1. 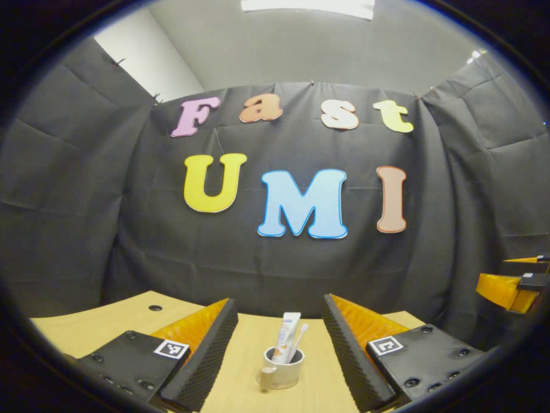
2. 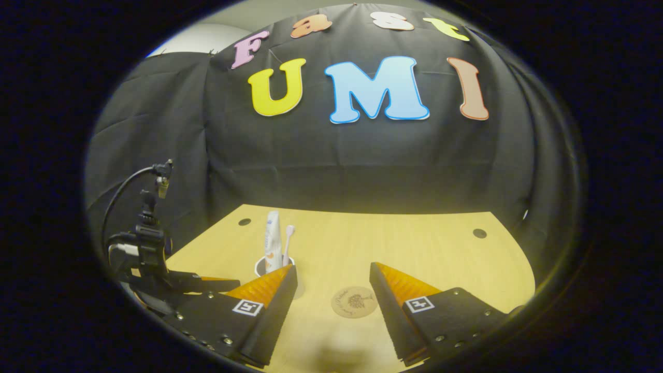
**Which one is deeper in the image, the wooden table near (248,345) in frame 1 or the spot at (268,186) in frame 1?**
spot at (268,186) in frame 1

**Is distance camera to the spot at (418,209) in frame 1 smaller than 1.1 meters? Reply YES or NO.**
YES

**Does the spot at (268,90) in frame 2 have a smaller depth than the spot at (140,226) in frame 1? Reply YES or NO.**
YES

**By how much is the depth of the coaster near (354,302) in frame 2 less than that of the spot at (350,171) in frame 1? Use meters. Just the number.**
0.485

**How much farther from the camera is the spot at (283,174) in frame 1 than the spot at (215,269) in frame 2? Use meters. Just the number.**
0.428

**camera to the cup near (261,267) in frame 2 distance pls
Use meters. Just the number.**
0.279

